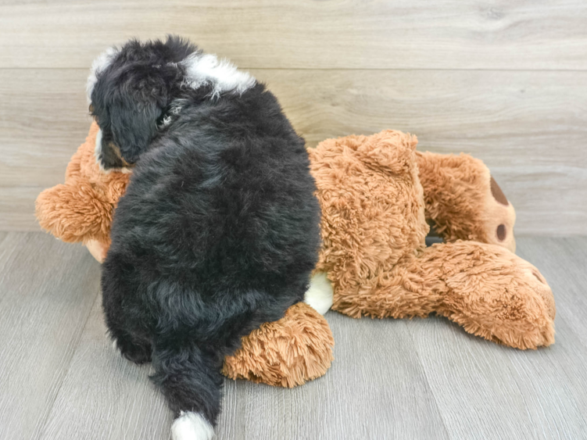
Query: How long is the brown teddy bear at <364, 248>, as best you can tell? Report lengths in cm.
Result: About 45.0 cm.
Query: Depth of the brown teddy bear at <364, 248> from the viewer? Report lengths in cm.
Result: About 63.6 cm.
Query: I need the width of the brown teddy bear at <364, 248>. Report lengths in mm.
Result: About 223 mm.
